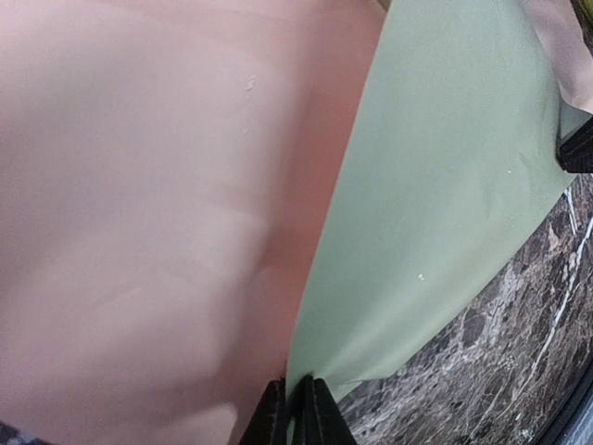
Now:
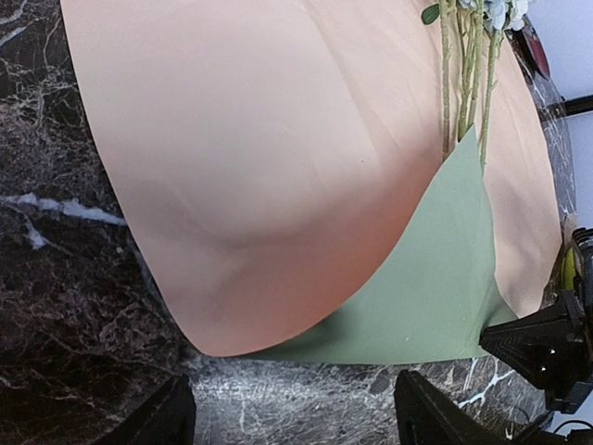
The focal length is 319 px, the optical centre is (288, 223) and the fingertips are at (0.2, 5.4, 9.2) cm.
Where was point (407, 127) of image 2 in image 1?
out of view
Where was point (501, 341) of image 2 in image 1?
[588, 156]
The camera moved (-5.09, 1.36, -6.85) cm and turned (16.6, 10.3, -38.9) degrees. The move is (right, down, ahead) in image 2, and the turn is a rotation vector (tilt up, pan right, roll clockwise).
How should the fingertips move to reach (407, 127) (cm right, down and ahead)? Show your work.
In image 1: out of view, so can't triangulate
Depth by eye ≈ 19.2 cm
Right of the camera ≈ 7.8 cm
Down from the camera ≈ -6.3 cm
Offset = (right, down, depth) − fingertips = (7.8, -6.3, 19.2) − (0.2, 5.4, 9.2) = (7.6, -11.7, 10.0) cm
Would closing now pinch that exact spot? no
